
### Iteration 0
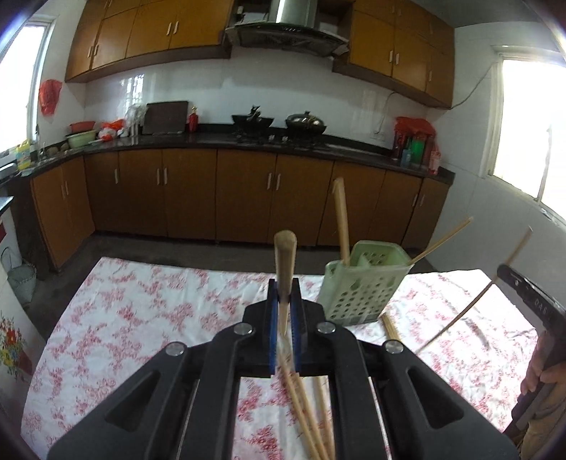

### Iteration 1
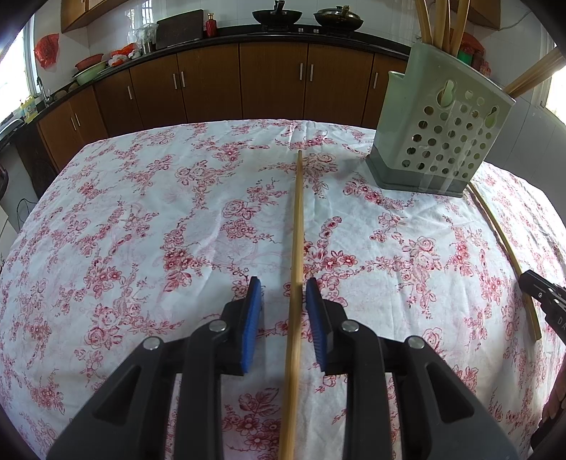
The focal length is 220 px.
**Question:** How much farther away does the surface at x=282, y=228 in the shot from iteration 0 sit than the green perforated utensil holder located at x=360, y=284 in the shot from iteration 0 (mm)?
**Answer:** 1280 millimeters.

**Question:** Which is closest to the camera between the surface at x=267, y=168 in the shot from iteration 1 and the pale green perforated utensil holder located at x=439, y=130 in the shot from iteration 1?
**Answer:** The pale green perforated utensil holder located at x=439, y=130 in the shot from iteration 1.

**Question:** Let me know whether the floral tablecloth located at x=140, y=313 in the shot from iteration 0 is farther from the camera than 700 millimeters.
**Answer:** No.

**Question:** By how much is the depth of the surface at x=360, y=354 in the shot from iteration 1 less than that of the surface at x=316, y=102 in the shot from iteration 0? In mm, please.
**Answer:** 1612 millimeters.

